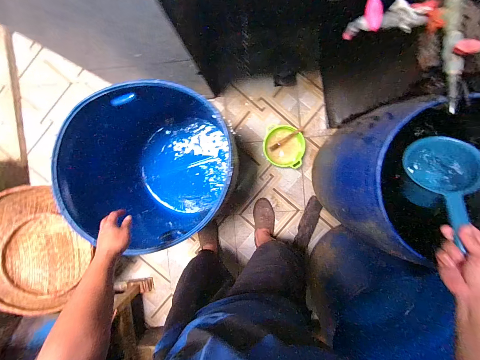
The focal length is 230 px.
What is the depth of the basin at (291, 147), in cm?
124.3
